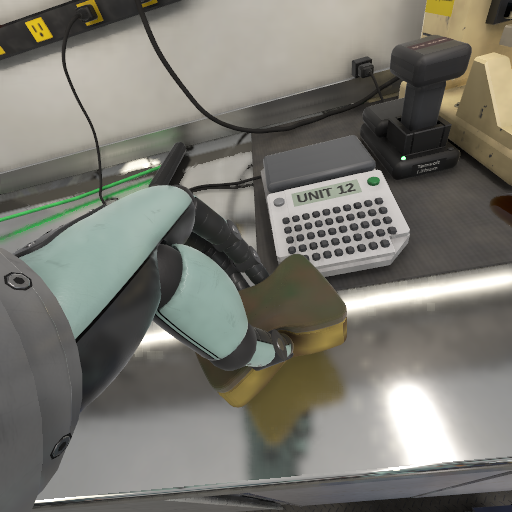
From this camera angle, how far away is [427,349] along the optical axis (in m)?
0.215

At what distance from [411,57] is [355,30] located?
0.911 feet

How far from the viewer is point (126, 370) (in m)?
0.262

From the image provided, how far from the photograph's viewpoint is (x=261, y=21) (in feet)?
1.541

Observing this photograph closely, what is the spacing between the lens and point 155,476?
0.198 m

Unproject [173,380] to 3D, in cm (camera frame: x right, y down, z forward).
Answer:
(-7.4, 11.2, 24.5)

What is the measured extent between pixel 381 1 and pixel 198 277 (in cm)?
61.7

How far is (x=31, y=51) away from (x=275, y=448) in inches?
27.89

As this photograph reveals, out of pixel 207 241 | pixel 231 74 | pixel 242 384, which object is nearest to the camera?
pixel 242 384

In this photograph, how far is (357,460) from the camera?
0.179 metres

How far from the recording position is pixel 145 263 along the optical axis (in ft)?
0.251

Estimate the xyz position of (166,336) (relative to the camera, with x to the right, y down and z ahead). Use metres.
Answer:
(-0.091, 0.082, 0.278)

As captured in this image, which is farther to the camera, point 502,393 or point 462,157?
point 462,157

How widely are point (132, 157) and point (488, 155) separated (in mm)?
638

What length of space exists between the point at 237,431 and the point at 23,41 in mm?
658

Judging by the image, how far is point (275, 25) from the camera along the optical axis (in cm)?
47.5

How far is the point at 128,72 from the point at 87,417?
0.566m

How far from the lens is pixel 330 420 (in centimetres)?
19.7

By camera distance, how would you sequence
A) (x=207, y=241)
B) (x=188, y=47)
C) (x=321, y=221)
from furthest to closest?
1. (x=188, y=47)
2. (x=321, y=221)
3. (x=207, y=241)

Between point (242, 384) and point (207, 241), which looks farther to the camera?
point (207, 241)

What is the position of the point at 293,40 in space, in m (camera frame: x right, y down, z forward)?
(0.068, -0.388, 0.491)

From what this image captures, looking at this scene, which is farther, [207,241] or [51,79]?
[51,79]

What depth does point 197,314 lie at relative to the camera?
9.1cm
